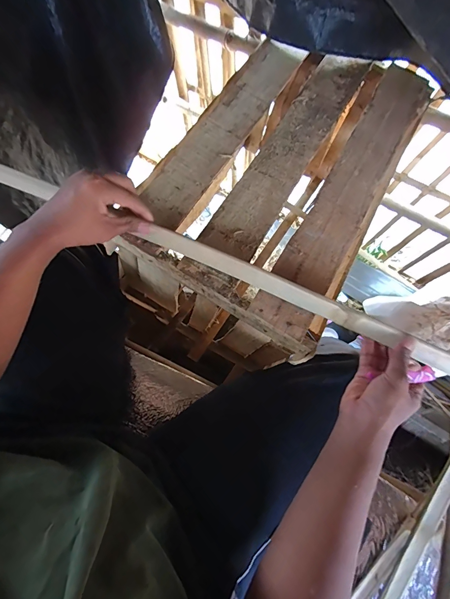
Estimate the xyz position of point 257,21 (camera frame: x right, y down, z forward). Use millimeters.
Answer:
(63, -543, 644)

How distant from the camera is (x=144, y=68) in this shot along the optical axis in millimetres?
768

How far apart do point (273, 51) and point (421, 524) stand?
86.0cm

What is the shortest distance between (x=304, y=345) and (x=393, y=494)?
0.33 m

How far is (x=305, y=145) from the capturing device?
22.30 inches

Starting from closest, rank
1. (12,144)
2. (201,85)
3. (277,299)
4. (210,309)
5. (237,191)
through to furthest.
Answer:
(277,299), (237,191), (210,309), (12,144), (201,85)

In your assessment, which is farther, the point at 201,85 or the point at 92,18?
the point at 201,85

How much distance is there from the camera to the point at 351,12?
583 millimetres

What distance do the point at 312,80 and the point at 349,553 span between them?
724 millimetres

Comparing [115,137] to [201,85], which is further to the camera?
[201,85]

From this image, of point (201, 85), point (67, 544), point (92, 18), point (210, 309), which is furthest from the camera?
point (201, 85)

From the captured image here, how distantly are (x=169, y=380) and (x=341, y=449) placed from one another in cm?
32.3

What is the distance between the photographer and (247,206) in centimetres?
51.7

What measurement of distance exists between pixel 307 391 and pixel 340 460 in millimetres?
129

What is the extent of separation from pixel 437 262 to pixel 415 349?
107.3 centimetres

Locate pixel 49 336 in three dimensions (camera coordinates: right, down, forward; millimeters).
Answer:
(-313, 66, 589)

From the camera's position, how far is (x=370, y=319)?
0.43 m

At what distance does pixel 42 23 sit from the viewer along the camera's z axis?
31.29 inches

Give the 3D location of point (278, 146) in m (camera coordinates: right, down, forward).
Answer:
(0.093, -0.264, 0.566)

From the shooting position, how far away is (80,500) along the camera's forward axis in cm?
31.0

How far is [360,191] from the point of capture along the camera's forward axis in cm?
54.5

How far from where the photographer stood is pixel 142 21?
68.9 cm

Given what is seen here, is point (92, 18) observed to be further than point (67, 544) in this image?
Yes
